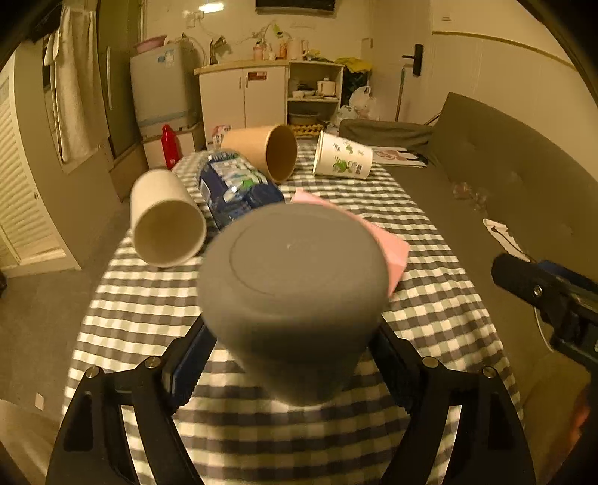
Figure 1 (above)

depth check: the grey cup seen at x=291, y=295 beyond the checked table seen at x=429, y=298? No
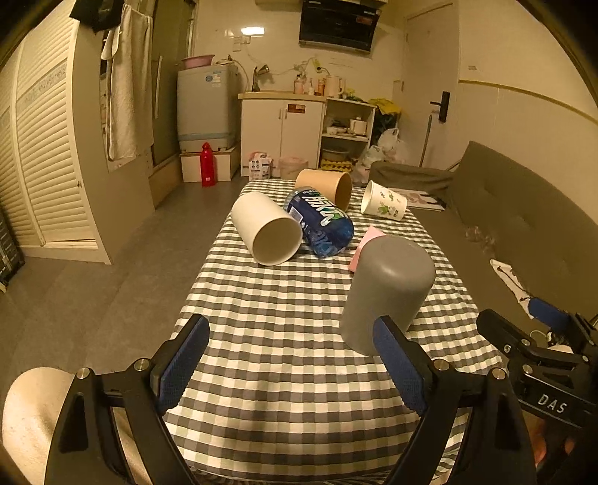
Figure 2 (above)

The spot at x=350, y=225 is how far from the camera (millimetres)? 301 millimetres
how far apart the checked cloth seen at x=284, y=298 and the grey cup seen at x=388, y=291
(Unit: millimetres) 132 millimetres
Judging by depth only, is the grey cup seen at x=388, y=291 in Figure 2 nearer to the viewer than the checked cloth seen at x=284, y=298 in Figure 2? Yes
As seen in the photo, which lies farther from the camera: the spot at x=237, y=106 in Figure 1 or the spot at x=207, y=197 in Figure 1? The spot at x=237, y=106 in Figure 1
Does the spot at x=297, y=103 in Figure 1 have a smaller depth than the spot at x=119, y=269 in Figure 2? No
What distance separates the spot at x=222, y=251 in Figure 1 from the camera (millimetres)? 79 millimetres
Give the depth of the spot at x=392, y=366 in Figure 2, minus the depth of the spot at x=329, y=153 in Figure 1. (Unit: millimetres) -214 millimetres
